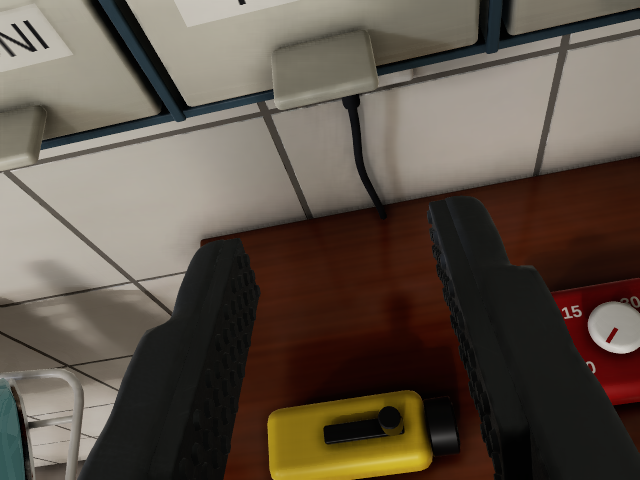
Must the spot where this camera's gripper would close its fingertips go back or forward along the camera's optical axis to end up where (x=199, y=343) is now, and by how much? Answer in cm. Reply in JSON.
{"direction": "back", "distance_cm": 4.2}

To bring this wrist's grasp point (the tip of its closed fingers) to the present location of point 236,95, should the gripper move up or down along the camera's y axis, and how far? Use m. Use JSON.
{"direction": "up", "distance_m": 0.043}

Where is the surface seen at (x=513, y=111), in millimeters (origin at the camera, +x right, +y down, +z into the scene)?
(141, -94, 416)

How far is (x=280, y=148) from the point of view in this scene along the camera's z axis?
1.406 feet

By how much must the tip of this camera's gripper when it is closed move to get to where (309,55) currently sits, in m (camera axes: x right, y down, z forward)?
(-0.008, -0.049, 0.031)

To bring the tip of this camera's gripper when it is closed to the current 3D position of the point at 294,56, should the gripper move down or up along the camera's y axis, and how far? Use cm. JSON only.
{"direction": "up", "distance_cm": 5.0}

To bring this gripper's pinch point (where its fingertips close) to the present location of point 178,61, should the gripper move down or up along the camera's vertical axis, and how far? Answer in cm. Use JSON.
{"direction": "up", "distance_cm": 5.0}

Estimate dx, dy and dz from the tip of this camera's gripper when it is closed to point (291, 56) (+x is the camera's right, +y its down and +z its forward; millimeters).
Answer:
(-13, -50, 33)

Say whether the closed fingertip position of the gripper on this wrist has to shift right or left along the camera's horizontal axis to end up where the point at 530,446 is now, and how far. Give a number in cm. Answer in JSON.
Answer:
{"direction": "right", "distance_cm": 2.0}

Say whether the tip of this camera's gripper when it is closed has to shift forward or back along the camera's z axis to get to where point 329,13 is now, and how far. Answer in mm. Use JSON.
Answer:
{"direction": "forward", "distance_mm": 28}

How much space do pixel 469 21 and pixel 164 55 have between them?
0.300ft

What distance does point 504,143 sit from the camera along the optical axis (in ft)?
1.470

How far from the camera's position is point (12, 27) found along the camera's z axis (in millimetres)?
156

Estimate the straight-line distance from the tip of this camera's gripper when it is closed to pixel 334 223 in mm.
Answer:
371

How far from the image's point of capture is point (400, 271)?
18.51 inches

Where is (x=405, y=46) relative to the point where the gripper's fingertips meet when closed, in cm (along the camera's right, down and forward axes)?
(2.2, -5.5, 4.1)

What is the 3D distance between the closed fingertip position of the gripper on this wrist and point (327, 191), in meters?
0.349

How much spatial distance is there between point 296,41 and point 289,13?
10mm

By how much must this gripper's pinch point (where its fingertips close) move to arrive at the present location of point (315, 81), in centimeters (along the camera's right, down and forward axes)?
(-0.6, -4.0, 2.6)

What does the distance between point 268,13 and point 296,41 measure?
0.042ft
